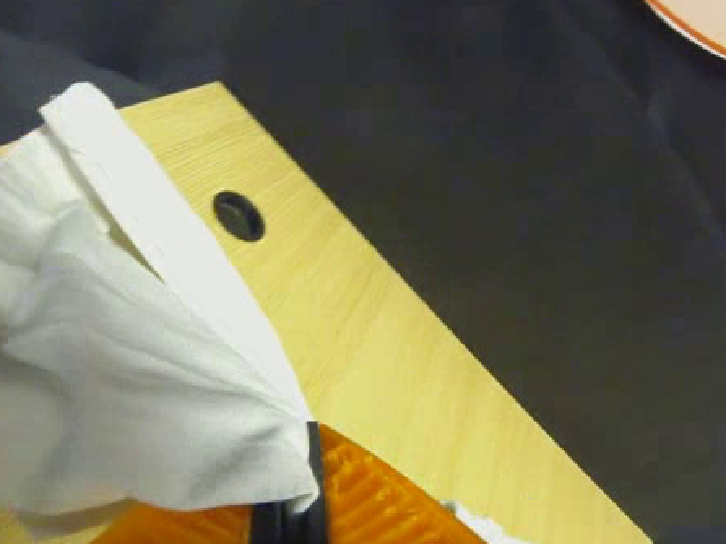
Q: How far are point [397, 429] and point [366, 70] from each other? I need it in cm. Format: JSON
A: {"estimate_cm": 38}
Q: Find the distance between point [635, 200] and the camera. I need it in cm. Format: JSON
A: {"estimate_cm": 42}
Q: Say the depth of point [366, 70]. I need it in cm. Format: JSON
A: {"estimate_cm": 46}
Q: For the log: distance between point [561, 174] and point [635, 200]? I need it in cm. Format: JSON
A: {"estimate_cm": 8}
